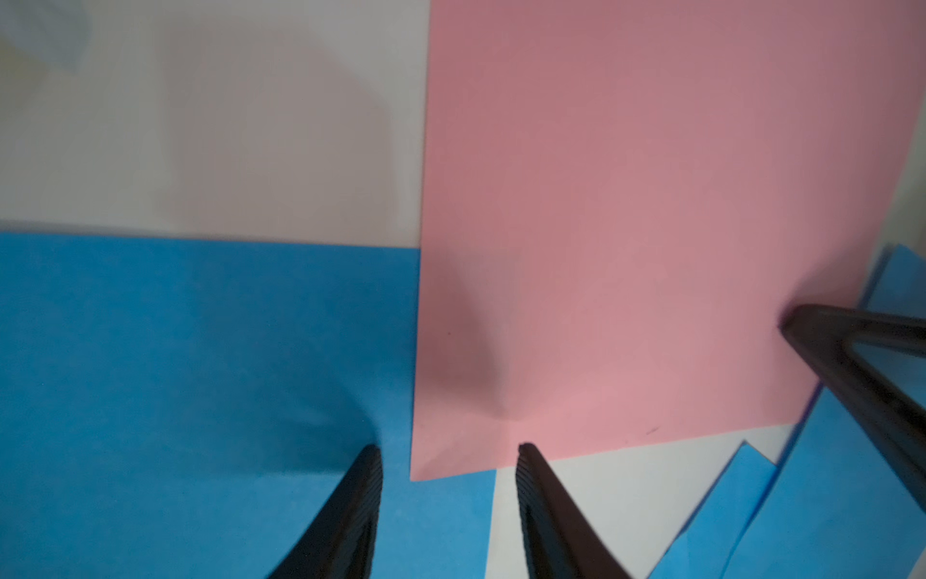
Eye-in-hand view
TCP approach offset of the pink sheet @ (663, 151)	3.3cm
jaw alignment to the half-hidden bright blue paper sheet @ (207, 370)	6.0cm left / 3.4cm up
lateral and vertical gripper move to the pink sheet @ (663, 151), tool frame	5.9cm right / 7.7cm up
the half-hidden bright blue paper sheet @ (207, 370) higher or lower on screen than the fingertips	higher
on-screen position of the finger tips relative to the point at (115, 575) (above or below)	above
